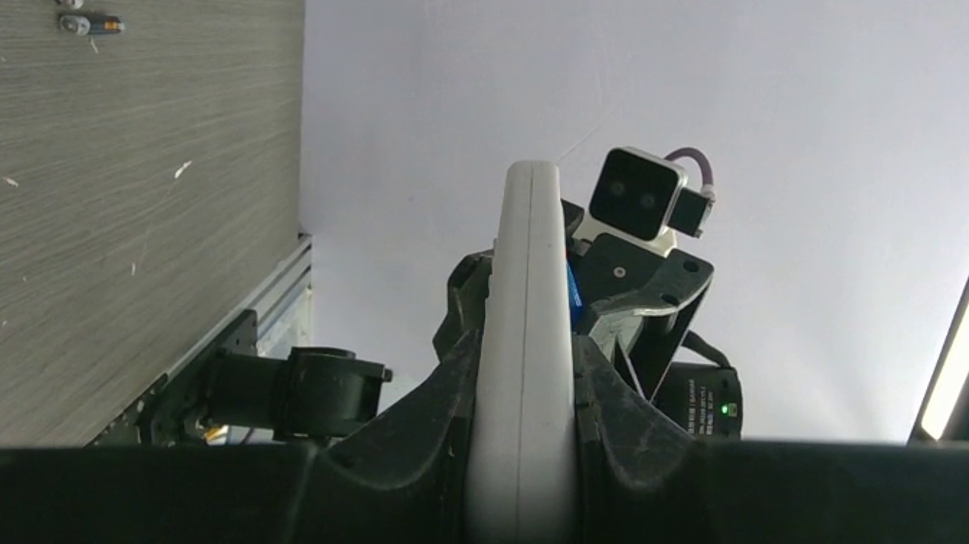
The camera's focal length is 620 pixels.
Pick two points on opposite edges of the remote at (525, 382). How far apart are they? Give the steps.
Actual size: about 1.5 cm
Edges: (477, 382), (573, 382)
Size in the image = 573 - 477 = 96 px
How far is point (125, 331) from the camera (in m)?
0.415
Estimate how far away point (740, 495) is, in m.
0.036
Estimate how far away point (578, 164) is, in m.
0.799
